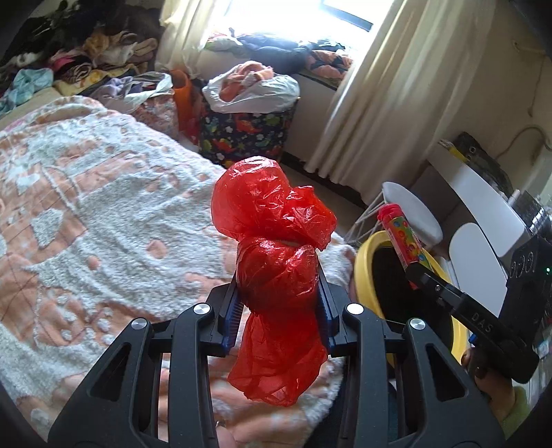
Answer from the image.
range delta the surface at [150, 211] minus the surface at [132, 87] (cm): -59.4
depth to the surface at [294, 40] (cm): 106.9
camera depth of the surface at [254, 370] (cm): 9.6
